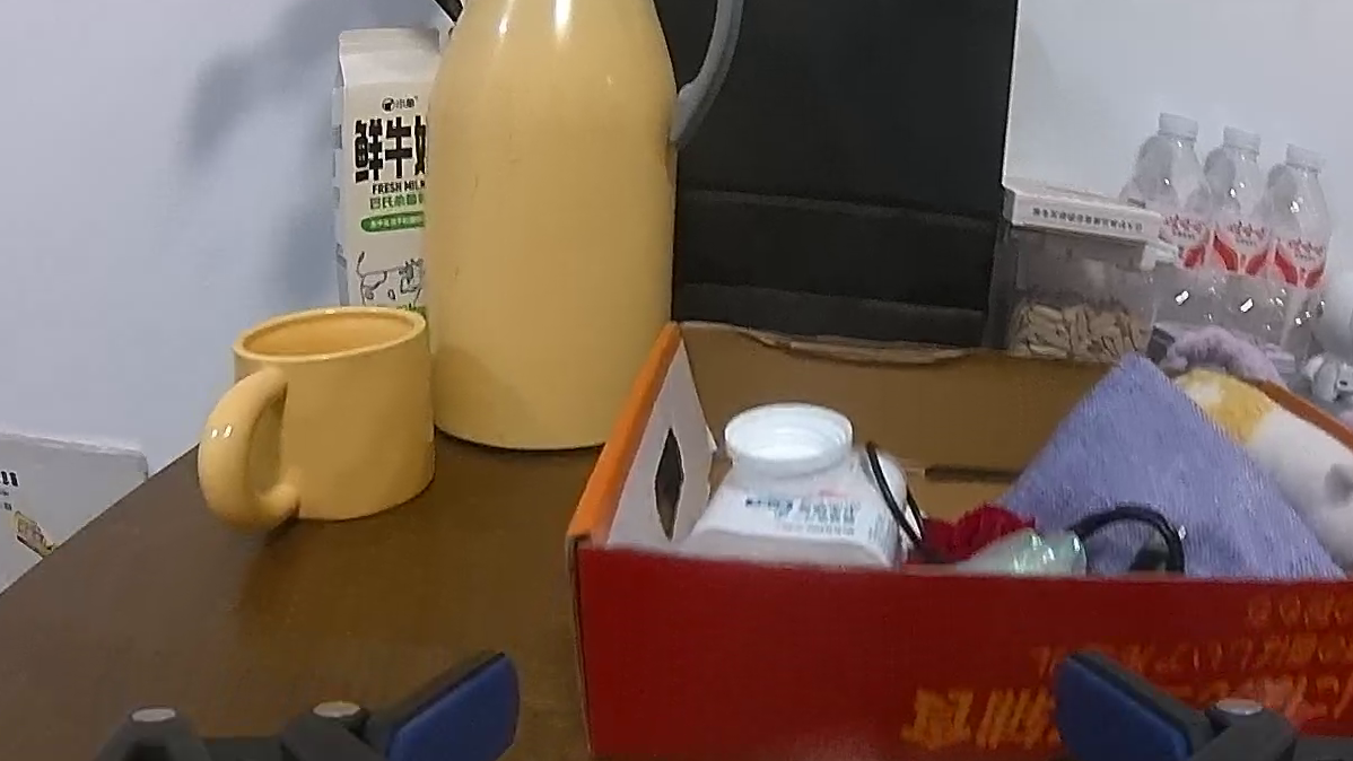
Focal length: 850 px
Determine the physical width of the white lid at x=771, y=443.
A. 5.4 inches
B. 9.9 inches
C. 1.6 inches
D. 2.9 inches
C.
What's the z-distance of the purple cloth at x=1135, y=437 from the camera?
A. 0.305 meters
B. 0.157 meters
A.
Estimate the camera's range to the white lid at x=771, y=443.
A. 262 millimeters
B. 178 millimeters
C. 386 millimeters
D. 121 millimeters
A.
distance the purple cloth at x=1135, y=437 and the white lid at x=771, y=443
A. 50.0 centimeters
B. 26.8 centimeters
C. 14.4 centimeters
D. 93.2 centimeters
C.
